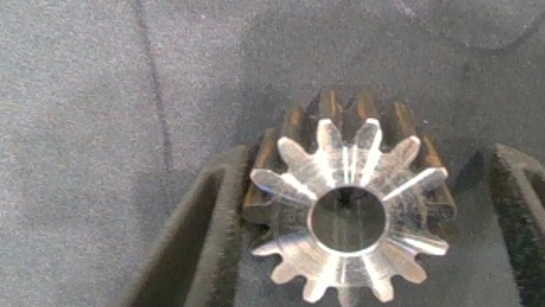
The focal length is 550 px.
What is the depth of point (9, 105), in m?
0.127
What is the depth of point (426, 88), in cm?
12.3
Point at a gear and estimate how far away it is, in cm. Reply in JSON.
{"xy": [350, 201], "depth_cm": 11.5}
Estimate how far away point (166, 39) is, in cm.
12.0
